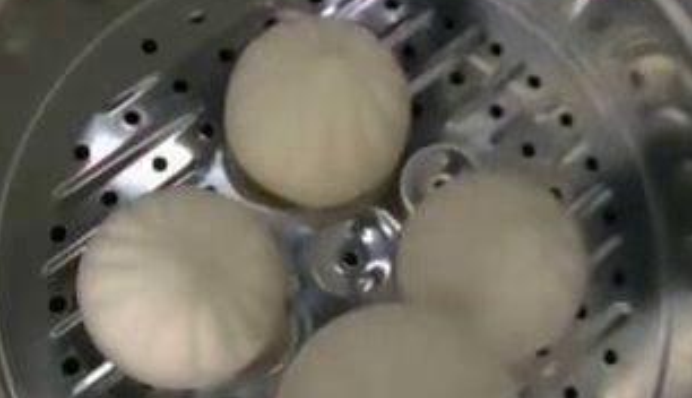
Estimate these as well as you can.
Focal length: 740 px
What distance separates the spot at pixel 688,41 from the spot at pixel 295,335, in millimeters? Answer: About 187mm
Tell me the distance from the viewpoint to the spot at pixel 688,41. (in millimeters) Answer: About 276mm
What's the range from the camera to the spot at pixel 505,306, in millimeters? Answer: About 269mm
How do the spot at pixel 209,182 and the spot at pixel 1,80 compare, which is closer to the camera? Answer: The spot at pixel 1,80
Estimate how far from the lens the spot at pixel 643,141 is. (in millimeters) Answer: About 313mm
